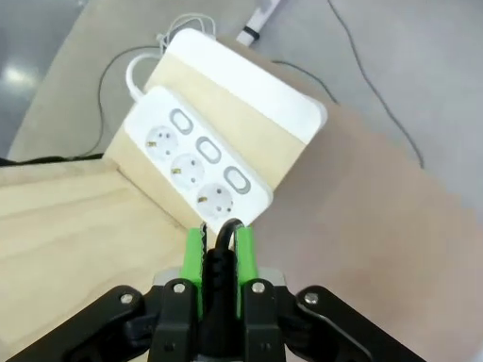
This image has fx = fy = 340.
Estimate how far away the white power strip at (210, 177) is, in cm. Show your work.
True size ≈ 17.6 cm
Edges: (139, 100), (252, 221)
Size in pixels = sqrt((252 - 139)^2 + (221 - 100)^2) = 166 px
Depth = focal length * true size / size in pixels = 340 * 17.6 / 166 = 36.0 cm
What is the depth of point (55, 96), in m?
1.727
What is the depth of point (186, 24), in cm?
144.2
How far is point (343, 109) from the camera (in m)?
0.387
